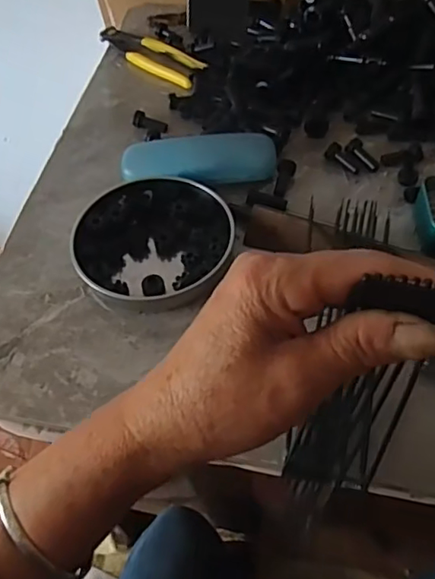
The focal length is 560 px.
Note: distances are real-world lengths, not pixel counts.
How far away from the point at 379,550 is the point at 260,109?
865 mm

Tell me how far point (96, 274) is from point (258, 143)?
20.5 cm

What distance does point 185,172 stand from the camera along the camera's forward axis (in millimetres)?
533

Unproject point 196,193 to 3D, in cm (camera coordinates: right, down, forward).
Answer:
(-2.0, -9.0, 51.5)

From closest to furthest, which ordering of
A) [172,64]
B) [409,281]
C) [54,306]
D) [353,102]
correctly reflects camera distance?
[409,281], [54,306], [353,102], [172,64]

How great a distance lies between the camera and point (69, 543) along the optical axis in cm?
23.1

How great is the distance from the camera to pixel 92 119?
63.6cm

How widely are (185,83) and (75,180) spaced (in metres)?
0.189

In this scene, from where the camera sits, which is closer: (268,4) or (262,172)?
(262,172)

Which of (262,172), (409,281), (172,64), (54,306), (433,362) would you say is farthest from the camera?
(172,64)

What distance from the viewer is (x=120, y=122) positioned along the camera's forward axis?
630 millimetres

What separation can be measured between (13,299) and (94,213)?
105 mm

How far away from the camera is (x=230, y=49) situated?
666 millimetres

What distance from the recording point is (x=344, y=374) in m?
0.214

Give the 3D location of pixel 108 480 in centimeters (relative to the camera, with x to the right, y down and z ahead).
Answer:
(-4.3, 7.5, 22.2)

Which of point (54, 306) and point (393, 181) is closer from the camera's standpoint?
point (54, 306)

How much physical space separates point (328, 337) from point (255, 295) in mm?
34

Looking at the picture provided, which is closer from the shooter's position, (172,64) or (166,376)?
(166,376)

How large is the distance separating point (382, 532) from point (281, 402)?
1003 millimetres

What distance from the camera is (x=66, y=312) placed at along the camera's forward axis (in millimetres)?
474

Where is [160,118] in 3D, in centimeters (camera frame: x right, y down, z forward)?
(-6.5, -19.6, 62.8)

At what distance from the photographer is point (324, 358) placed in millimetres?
211

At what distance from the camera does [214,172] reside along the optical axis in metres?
0.536
